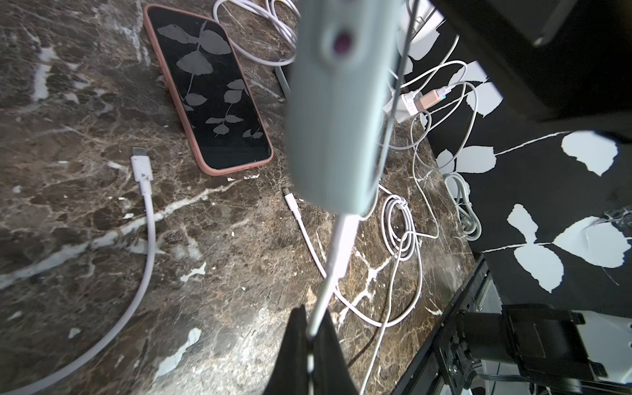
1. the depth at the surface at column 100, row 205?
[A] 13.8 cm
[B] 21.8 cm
[A] 13.8 cm
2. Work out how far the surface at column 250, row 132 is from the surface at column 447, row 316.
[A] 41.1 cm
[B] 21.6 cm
[A] 41.1 cm
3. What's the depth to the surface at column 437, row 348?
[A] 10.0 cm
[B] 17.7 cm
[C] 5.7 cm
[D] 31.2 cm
[D] 31.2 cm
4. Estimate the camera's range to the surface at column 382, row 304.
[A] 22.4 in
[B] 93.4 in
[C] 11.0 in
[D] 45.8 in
[C] 11.0 in
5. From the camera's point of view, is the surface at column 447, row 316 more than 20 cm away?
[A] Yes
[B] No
[A] Yes
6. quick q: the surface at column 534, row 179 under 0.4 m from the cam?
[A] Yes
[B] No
[B] No
